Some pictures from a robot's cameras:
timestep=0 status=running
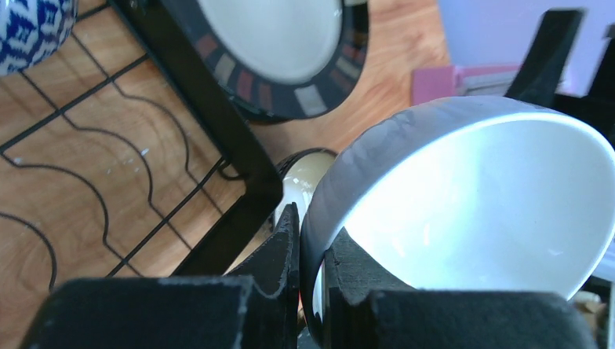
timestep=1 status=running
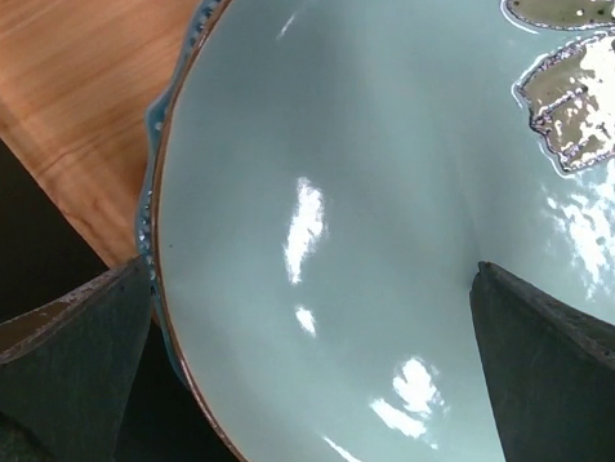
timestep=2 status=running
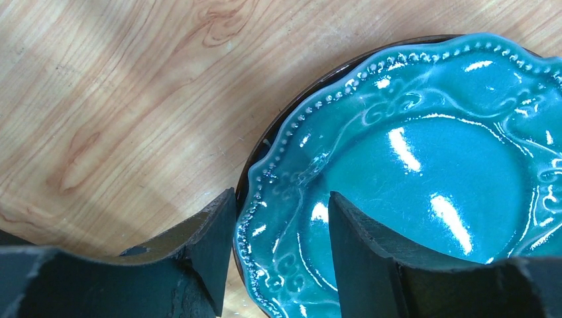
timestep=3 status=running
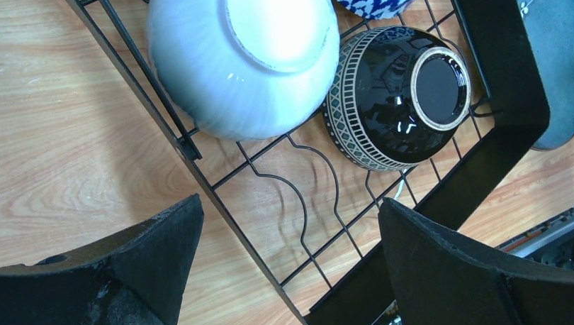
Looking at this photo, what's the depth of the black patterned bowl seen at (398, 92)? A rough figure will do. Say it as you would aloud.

nineteen centimetres

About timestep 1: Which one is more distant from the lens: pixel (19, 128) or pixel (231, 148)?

pixel (19, 128)

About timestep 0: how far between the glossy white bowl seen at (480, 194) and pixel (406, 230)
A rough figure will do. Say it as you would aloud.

four centimetres

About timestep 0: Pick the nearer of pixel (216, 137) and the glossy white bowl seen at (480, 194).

the glossy white bowl seen at (480, 194)

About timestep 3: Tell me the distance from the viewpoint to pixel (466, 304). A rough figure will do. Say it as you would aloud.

seven centimetres

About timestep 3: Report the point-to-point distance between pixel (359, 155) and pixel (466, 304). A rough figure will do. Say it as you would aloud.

fifteen centimetres

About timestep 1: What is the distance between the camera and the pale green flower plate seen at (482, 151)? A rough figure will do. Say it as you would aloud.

fourteen centimetres

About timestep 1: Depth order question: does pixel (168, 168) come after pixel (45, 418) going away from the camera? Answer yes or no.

yes

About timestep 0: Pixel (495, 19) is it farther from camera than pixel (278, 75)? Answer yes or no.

yes

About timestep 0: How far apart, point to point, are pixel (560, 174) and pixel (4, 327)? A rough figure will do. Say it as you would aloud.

twenty-nine centimetres

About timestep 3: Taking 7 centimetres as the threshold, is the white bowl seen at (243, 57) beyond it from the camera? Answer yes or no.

yes

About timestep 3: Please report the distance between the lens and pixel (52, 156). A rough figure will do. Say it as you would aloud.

nineteen centimetres

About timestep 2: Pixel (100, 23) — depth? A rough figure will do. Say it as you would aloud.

fourteen centimetres

